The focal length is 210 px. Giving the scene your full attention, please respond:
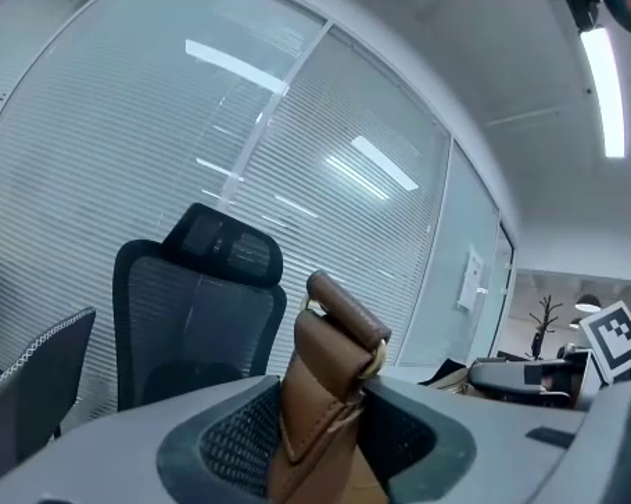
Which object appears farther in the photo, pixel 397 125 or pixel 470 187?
pixel 470 187

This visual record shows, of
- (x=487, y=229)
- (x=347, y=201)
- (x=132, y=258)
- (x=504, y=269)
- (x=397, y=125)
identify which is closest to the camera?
(x=132, y=258)

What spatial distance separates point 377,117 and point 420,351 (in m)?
1.38

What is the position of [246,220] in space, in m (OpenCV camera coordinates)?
(-0.234, -0.108, 0.691)

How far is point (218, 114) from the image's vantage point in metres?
0.64

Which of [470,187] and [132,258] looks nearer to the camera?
[132,258]

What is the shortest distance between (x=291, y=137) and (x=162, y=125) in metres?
0.46

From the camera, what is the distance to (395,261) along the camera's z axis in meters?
1.02

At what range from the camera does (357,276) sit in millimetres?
906

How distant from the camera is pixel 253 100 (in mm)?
690

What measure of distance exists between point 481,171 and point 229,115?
79.46 inches

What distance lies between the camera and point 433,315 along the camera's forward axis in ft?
3.93

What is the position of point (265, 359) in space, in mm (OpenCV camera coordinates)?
(-168, 356, 631)

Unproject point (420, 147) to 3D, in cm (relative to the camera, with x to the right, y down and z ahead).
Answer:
(62.9, -64.4, 113.5)

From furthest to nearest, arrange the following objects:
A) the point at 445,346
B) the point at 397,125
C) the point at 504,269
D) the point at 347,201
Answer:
the point at 504,269 > the point at 445,346 > the point at 397,125 > the point at 347,201

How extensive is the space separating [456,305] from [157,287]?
1.74 meters

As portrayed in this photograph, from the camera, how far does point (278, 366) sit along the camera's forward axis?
729mm

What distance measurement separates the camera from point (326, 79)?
83.4 cm

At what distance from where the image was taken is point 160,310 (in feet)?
1.41

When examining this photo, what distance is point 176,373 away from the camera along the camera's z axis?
420mm

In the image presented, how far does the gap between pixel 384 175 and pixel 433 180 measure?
1.460ft

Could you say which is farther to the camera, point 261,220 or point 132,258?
point 261,220

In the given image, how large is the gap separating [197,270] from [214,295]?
0.08 m
